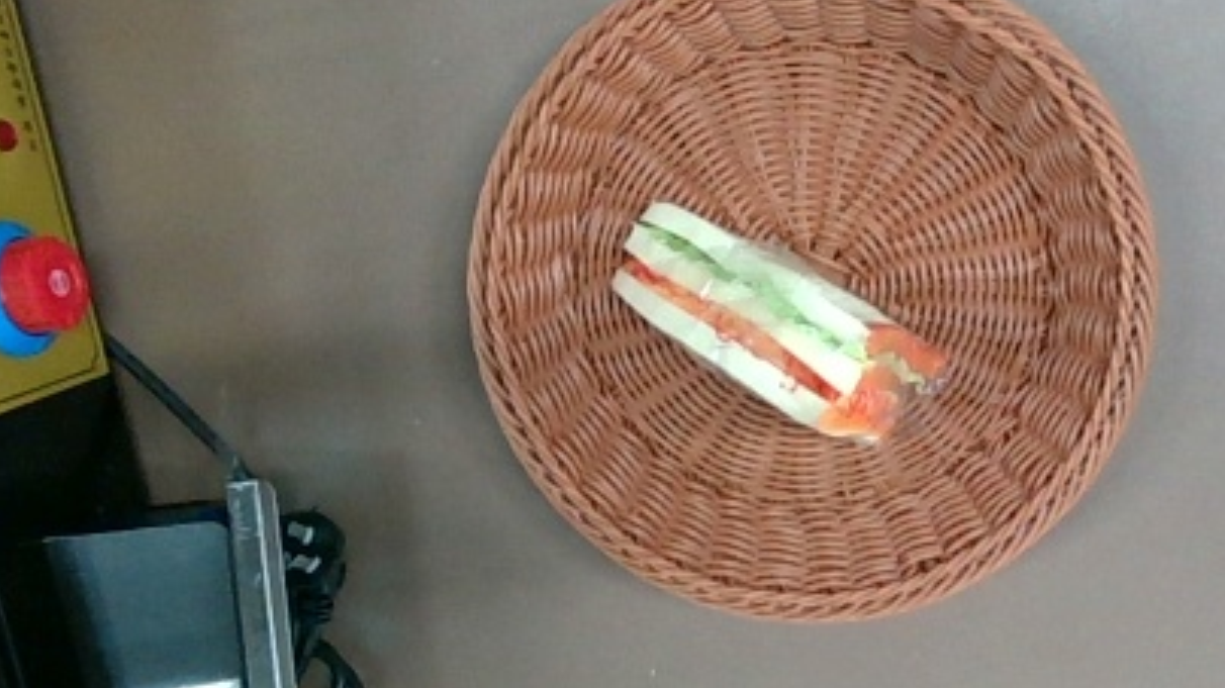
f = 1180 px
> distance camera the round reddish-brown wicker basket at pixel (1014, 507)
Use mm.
530
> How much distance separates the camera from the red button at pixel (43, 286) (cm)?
51.0
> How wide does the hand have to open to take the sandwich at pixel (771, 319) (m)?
0.053
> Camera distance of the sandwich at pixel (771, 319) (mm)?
462
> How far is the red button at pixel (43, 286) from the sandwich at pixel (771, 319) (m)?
0.322
